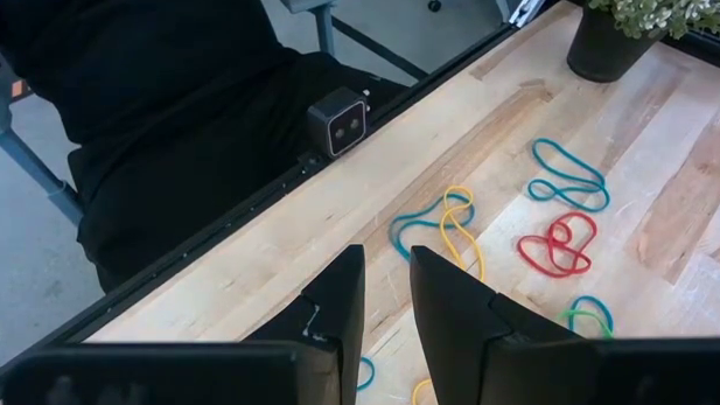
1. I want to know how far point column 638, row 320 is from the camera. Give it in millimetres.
277mm from the camera.
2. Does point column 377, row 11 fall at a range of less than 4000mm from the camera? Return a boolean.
true
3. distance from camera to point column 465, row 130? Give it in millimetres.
Depth: 381mm.
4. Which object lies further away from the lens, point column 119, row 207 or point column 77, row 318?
Point column 119, row 207 is the farther one.
